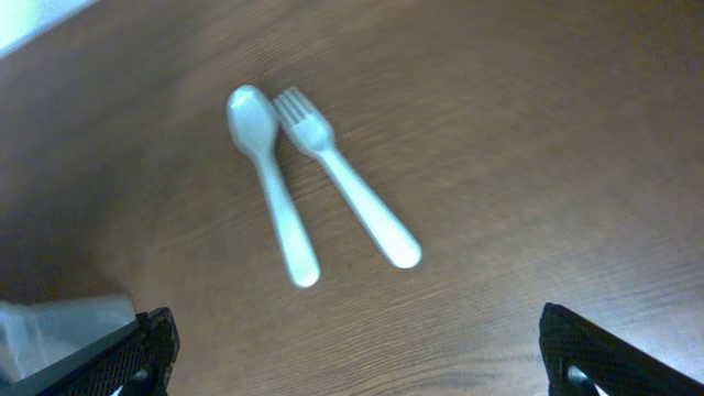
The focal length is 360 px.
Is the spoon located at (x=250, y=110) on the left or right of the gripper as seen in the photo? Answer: left
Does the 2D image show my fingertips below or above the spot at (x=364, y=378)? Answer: above
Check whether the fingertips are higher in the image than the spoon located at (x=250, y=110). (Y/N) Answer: N
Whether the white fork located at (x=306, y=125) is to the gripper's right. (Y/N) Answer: N
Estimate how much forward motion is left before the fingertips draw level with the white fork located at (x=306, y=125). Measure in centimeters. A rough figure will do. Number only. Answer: 20
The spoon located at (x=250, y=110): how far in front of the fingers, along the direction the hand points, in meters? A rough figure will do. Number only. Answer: 0.21
